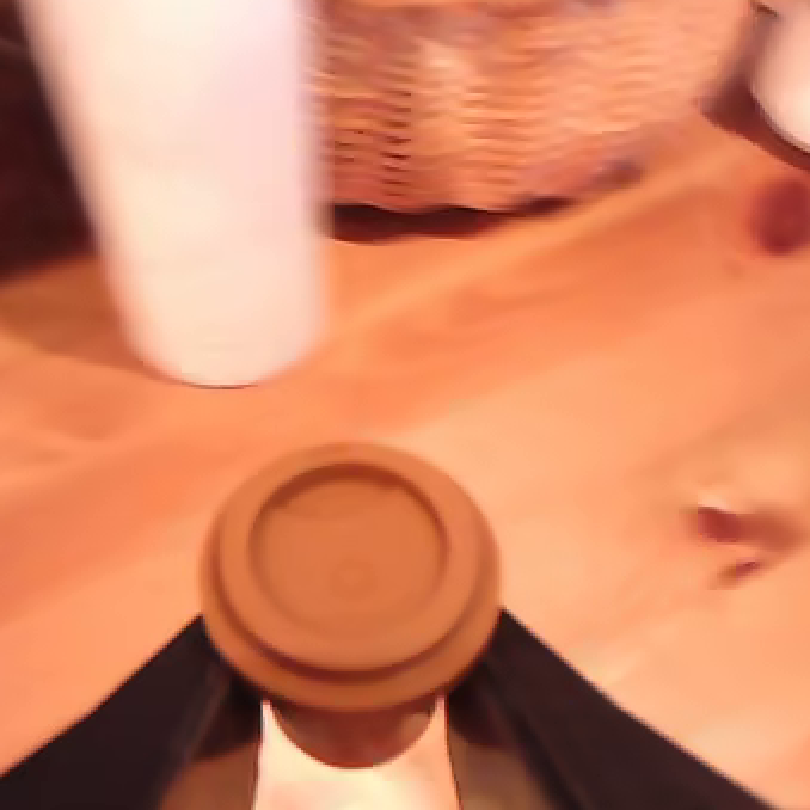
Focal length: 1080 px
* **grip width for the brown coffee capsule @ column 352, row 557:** 1.0 inches.
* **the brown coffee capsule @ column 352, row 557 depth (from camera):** 3.8 inches.
